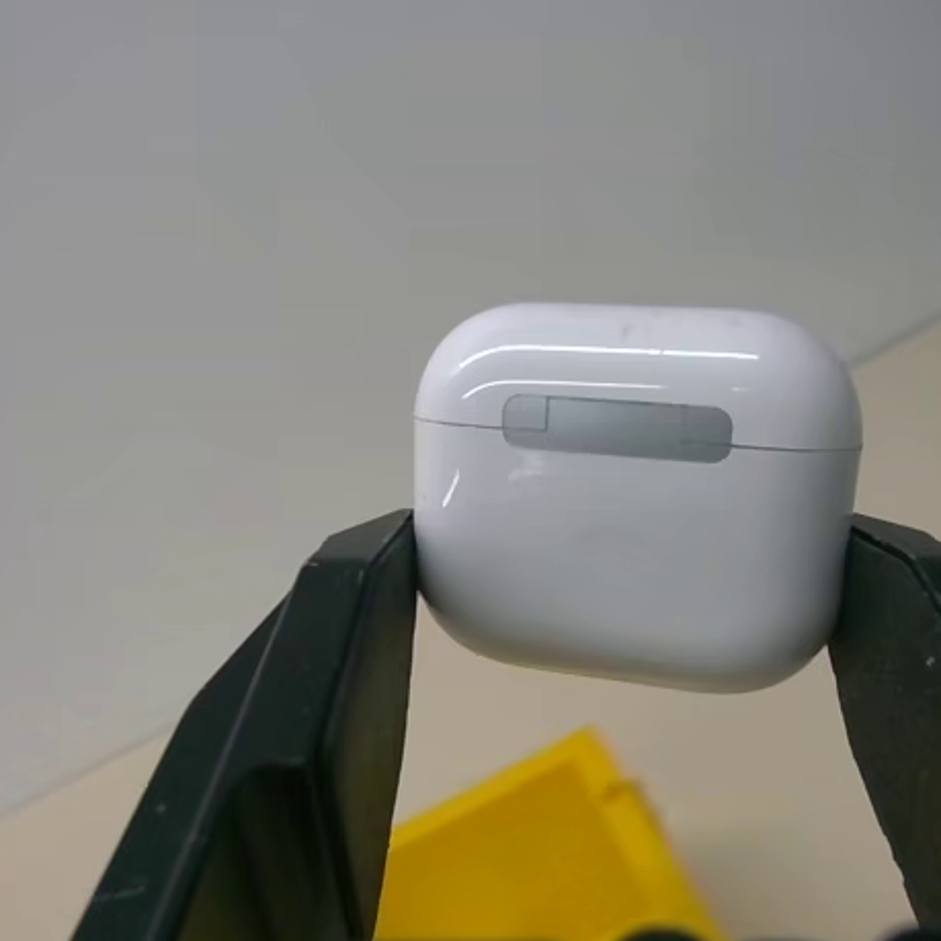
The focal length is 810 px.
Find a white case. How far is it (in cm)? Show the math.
Location: (634, 480)
Edge pixels: (418, 489), (852, 505)
Size in pixels = sqrt((852 - 418)^2 + (505 - 489)^2) = 434 px
Actual size ≈ 4.8 cm
Distance = focal length * actual size / size in pixels = 810 * 4.8 / 434 = 9.0 cm
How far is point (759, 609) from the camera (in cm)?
8.5
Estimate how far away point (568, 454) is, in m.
0.088
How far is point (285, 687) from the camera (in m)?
0.065
